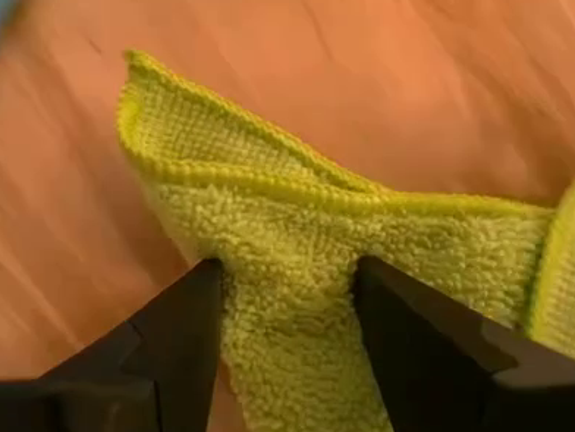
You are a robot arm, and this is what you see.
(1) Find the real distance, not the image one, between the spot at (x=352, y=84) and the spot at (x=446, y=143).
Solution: Around 2.5 centimetres.
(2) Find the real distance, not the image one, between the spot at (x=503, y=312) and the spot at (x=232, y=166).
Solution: Around 6.6 centimetres.
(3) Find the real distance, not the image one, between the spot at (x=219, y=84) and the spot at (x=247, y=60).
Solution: Around 0.8 centimetres.
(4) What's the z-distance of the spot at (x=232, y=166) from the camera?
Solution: Around 10.1 centimetres.
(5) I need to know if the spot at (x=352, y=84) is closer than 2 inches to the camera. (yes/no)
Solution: No.
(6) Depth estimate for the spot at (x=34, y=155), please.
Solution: Around 10.1 centimetres.
